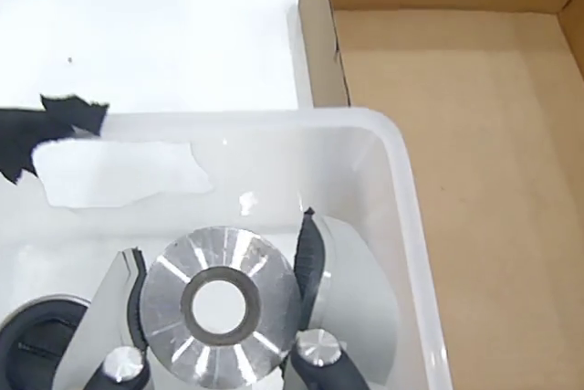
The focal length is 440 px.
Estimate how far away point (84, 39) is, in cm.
30.3
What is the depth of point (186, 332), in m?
0.110
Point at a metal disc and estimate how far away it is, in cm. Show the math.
Pixel: (172, 313)
Opposite edges: (200, 387), (240, 229)
Size in the image = √((240 − 200)² + (387 − 229)²) = 163 px
Actual size ≈ 4.2 cm
Distance from the camera = focal length × actual size ÷ size in the image = 440 × 4.2 ÷ 163 = 11.3 cm
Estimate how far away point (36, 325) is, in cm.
17.1
